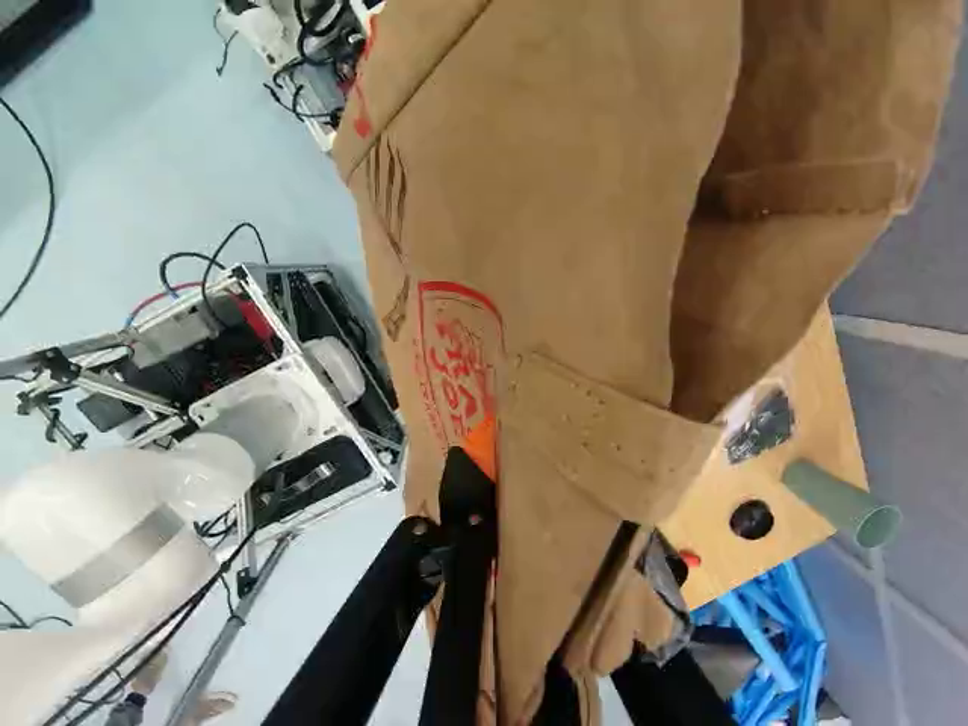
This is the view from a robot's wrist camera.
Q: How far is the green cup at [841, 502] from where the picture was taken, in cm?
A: The green cup at [841, 502] sits about 64.9 cm away.
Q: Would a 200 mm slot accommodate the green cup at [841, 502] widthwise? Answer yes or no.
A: yes
